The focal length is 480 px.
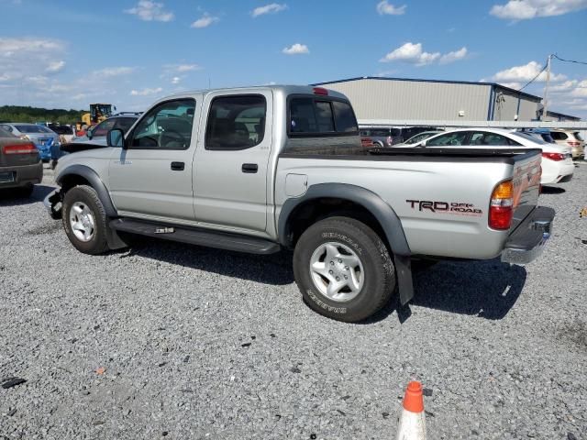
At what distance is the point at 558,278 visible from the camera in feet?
16.6

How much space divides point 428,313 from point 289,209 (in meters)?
1.53

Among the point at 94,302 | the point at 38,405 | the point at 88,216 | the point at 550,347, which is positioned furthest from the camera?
the point at 88,216

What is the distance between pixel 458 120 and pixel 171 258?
3743cm

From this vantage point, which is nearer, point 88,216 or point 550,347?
point 550,347

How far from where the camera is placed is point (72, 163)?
19.1 ft

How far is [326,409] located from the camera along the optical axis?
2.84 metres

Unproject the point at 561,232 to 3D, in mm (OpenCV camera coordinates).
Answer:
(3944, 182, 7023)

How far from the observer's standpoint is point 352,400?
2.92m

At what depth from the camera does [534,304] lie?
4.38 metres

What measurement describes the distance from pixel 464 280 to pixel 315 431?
2940mm

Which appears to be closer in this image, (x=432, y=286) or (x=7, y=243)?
(x=432, y=286)

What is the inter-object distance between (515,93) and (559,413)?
4821 centimetres

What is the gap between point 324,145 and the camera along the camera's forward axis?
4855 millimetres

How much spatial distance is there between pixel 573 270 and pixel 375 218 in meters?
2.94

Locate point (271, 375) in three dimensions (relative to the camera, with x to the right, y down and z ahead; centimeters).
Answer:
(-15, 104, 321)

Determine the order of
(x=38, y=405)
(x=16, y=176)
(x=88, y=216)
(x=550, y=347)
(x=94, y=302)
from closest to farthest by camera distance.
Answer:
1. (x=38, y=405)
2. (x=550, y=347)
3. (x=94, y=302)
4. (x=88, y=216)
5. (x=16, y=176)

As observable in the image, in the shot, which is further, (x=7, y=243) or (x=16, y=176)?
(x=16, y=176)

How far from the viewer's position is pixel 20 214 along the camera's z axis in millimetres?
8273

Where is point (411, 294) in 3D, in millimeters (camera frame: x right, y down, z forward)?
(913, 579, 3703)

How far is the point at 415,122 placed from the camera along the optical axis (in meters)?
31.9

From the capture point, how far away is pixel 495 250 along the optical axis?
10.9ft

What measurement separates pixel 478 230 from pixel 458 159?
1.74 ft
